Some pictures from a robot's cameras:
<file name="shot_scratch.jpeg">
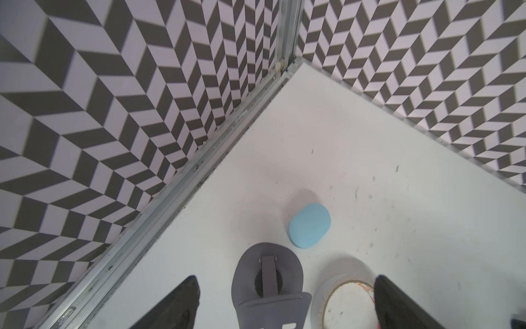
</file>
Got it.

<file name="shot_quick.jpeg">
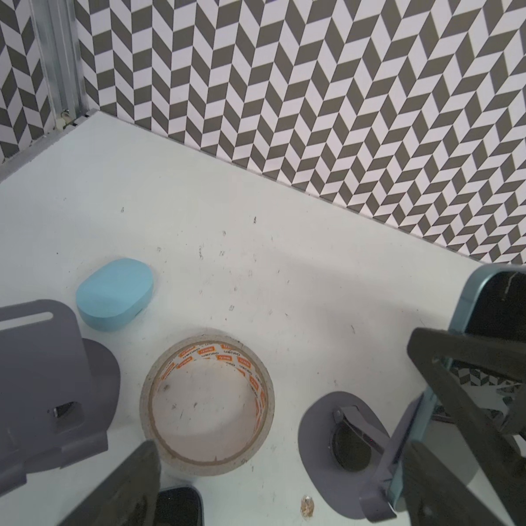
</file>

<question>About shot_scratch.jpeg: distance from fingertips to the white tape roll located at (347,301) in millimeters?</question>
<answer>178 mm</answer>
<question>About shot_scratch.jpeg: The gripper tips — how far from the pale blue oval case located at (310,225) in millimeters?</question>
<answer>141 mm</answer>
